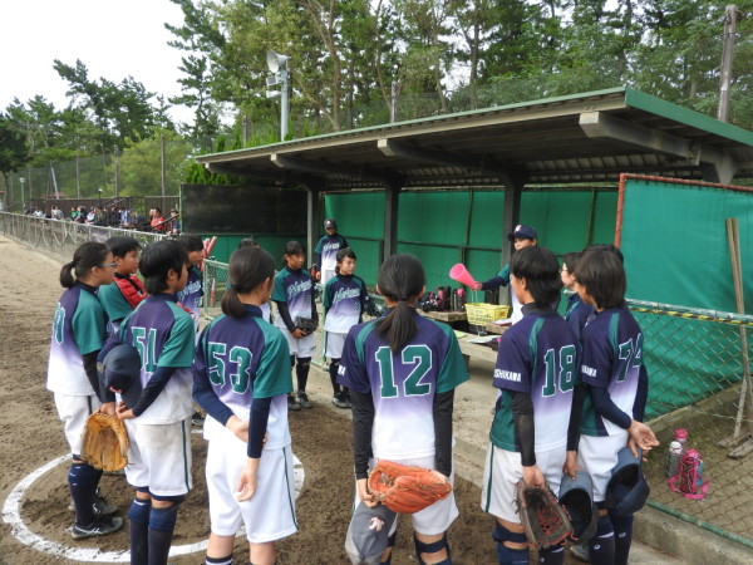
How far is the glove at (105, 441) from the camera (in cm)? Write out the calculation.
Opposite edges: (105, 413), (105, 471)
Actual span ~ 25.3 cm
Span in the image = 471 - 413 = 58 px
Focal length ~ 610 px
Distance from the camera = focal length * actual span / span in the image = 610 * 25.3 / 58 = 266.1 cm
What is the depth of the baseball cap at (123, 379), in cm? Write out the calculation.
Opposite edges: (123, 343), (126, 406)
Actual span ~ 25.9 cm
Span in the image = sqrt((126 - 123)**2 + (406 - 343)**2) = 63 px
Distance from the camera = focal length * actual span / span in the image = 610 * 25.9 / 63 = 250.8 cm
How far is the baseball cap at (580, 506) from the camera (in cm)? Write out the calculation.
Opposite edges: (568, 476), (581, 543)
Actual span ~ 27.4 cm
Span in the image = sqrt((581 - 568)**2 + (543 - 476)**2) = 68 px
Distance from the camera = focal length * actual span / span in the image = 610 * 27.4 / 68 = 245.8 cm
